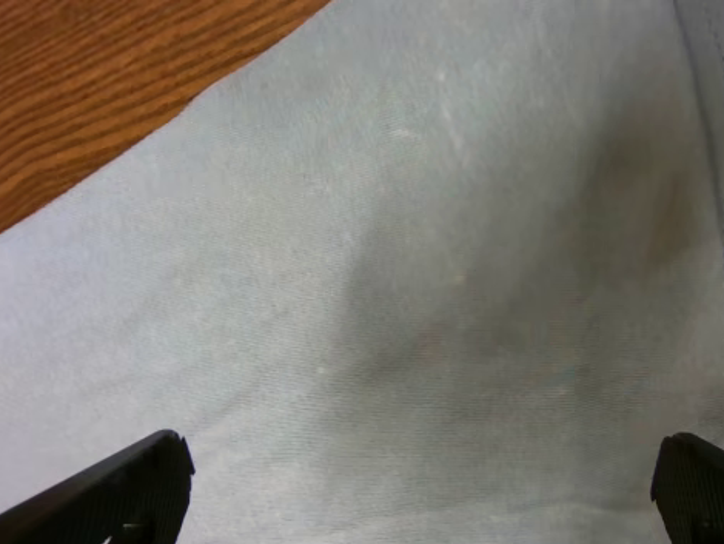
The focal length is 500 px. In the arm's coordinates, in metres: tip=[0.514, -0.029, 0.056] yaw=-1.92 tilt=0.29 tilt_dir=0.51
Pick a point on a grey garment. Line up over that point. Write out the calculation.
Grey garment: pixel (452, 267)
Where the gripper would land: (466, 345)
Error right in the picture ~ -0.004 m
Error up in the picture ~ 0.024 m
Picture right, in the arm's axes = (cos(yaw), sin(yaw)) = (cos(-1.92), sin(-1.92)) = (-0.342, -0.940)
Picture up, in the arm's axes = (-sin(yaw), cos(yaw)) = (0.940, -0.342)
Move = error right * picture right + error up * picture up = -0.004 * (-0.342, -0.940) + 0.024 * (0.940, -0.342) = (0.024, -0.004) m
New position = tip + move = (0.514, -0.029) + (0.024, -0.004) = (0.538, -0.033) m
Distance to move = sqrt(0.024**2 + (-0.004)**2) = 0.024 m
Already lined up (within 0.02 m)? 0.024 >= 0.02, so no
